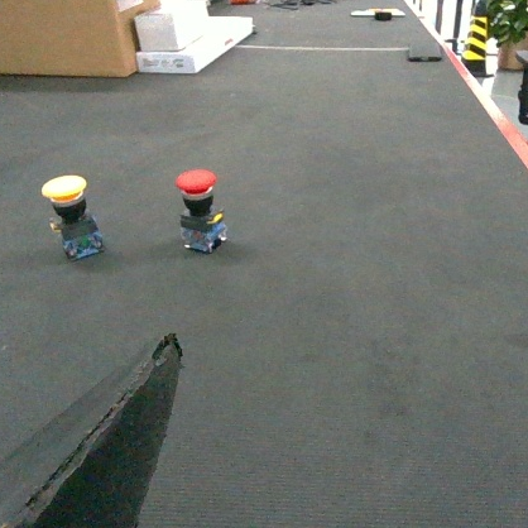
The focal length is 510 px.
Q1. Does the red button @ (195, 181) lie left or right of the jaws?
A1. left

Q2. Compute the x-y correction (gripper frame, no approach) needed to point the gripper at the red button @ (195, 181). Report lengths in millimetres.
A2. left by 149 millimetres, then down by 129 millimetres

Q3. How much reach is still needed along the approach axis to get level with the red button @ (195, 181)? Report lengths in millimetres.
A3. around 370 millimetres

